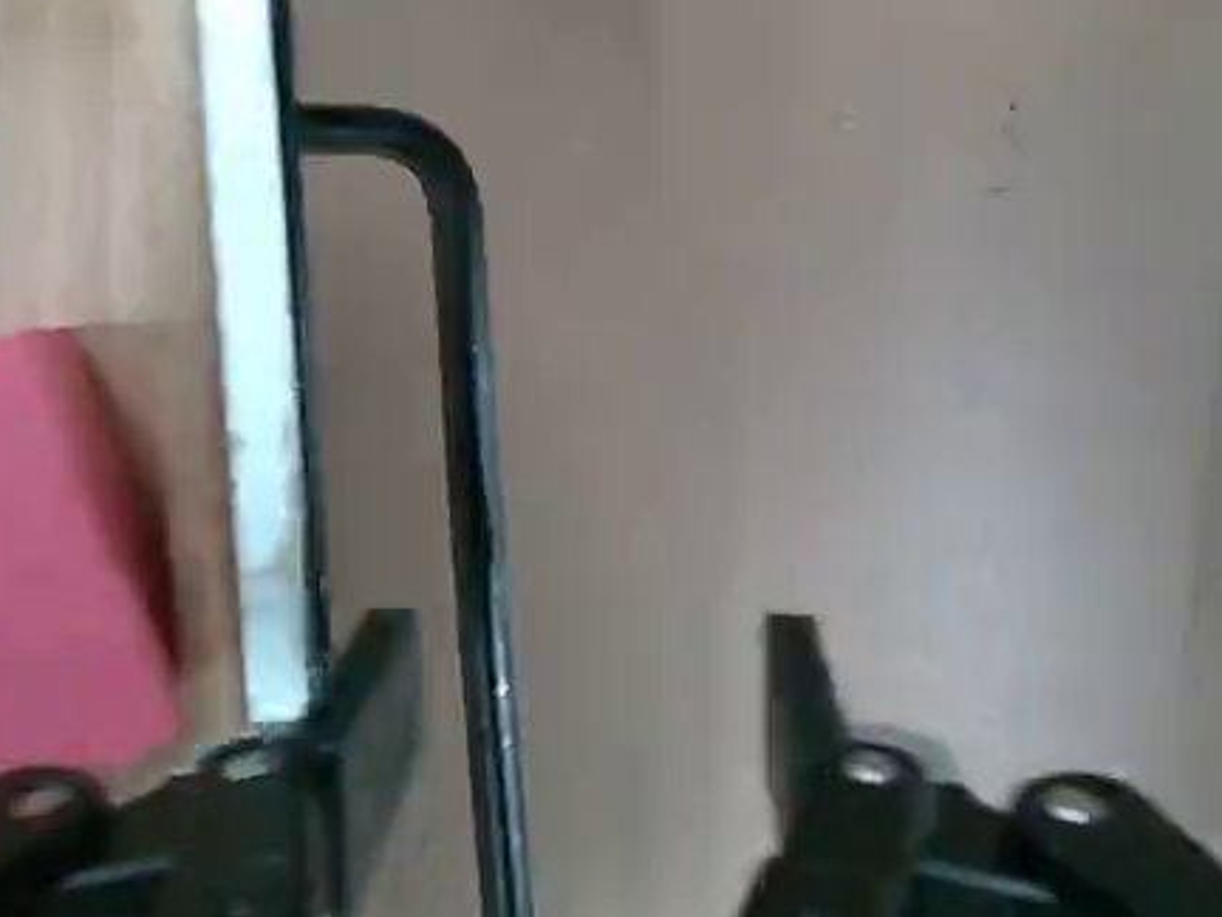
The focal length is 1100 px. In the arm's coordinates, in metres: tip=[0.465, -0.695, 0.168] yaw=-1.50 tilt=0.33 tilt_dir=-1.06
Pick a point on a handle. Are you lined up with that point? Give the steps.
Handle: at (470, 459)
Going straight down, the gripper lands at: (460, 491)
Offset right in the image ≈ -0.011 m
Offset up in the image ≈ 0.023 m
Image right, in the arm's axes = (cos(yaw), sin(yaw)) = (cos(-1.50), sin(-1.50)) = (0.071, -0.997)
Image up, in the arm's axes = (-sin(yaw), cos(yaw)) = (0.997, 0.071)
Move = offset right × image right + offset up × image up = -0.011 × (0.071, -0.997) + 0.023 × (0.997, 0.071) = (0.022, 0.013) m
New position = tip + move = (0.465, -0.695) + (0.022, 0.013) = (0.487, -0.682) m
Length of the move = √(0.022² + 0.013²) = 0.026 m
Lined up (within 0.02 m)? 0.026 ≥ 0.02, so no
